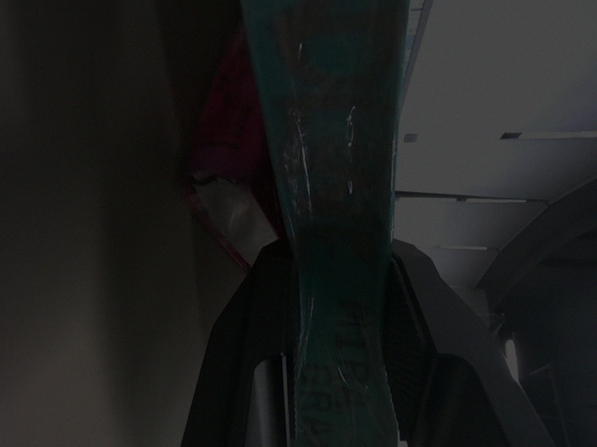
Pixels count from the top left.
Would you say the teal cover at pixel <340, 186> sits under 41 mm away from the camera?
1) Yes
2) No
2
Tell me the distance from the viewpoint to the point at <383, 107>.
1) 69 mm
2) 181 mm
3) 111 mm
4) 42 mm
1
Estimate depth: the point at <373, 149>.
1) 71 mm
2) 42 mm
1
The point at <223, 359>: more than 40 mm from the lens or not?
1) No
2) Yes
2
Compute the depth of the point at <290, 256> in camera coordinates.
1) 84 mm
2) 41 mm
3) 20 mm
1
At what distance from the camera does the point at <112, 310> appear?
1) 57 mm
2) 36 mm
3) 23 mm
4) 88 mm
4
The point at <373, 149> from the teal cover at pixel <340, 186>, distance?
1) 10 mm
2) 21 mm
1
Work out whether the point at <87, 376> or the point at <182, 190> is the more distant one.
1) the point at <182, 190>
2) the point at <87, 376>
1
